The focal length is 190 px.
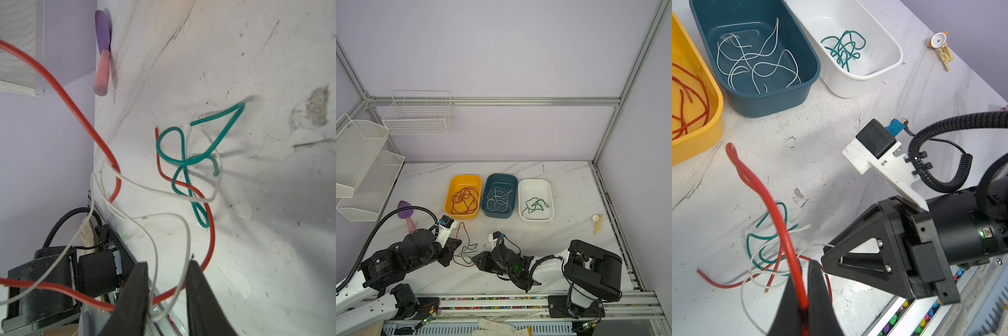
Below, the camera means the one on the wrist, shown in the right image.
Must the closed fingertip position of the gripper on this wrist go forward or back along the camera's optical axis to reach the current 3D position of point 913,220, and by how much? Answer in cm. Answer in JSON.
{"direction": "forward", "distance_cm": 6.5}

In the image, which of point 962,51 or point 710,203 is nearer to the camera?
point 710,203

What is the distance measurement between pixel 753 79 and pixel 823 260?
31.3 centimetres

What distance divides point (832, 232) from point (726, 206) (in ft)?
0.51

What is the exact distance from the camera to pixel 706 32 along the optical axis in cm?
31.6

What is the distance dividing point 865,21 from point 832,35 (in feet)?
0.26

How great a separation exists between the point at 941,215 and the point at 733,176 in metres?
0.26

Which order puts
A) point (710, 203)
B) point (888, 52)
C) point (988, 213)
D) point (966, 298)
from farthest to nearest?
point (888, 52), point (966, 298), point (710, 203), point (988, 213)

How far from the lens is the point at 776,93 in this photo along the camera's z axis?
0.26m

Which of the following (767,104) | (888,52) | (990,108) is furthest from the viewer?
(990,108)

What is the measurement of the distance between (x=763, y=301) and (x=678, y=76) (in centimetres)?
35.8

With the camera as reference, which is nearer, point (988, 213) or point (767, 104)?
point (988, 213)

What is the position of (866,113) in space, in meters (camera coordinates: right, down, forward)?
(0.049, -0.103, 0.396)

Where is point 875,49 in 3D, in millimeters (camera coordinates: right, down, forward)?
(73, -244, 434)

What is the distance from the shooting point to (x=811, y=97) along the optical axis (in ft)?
1.19

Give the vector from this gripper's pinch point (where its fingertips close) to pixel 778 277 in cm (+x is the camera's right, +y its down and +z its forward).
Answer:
(-6.3, 8.3, 14.4)

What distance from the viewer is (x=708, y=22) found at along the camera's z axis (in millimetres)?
316

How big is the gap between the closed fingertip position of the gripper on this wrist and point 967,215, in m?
0.15

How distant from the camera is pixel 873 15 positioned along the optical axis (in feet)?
1.78

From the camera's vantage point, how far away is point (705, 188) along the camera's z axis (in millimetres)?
241

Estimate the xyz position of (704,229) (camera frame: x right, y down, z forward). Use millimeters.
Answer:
(-180, 76, 224)

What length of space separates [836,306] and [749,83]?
359 mm

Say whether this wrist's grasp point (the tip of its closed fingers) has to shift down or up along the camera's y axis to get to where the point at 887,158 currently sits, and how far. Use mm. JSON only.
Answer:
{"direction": "up", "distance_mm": 58}

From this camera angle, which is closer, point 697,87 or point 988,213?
point 988,213

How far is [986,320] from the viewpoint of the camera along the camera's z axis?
321mm

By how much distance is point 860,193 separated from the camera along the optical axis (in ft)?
1.06

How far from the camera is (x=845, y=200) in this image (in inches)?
12.23
